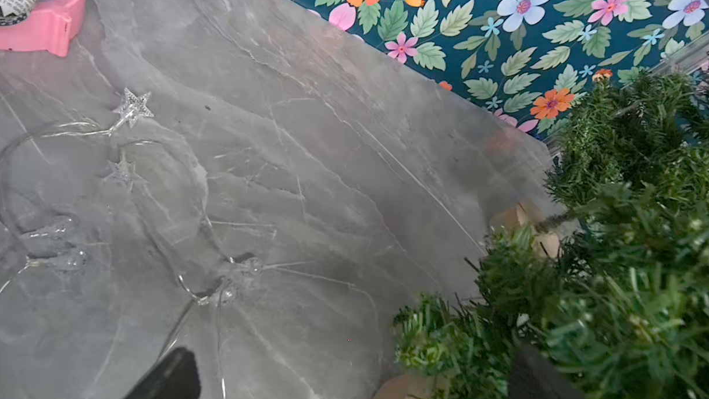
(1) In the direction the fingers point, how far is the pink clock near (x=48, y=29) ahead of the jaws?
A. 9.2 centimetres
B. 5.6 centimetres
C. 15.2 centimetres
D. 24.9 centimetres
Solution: D
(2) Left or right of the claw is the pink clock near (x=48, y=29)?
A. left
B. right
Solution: A
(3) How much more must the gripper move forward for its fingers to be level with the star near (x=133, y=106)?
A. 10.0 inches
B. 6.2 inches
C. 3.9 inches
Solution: A
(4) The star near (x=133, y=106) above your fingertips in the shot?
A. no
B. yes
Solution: B
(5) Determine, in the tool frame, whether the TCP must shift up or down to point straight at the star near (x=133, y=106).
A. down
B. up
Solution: A
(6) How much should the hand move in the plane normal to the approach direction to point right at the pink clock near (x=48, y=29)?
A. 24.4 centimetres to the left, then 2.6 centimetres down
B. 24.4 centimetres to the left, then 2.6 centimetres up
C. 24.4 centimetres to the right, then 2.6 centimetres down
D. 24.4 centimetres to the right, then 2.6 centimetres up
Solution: B
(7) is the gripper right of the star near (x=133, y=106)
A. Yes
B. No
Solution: A
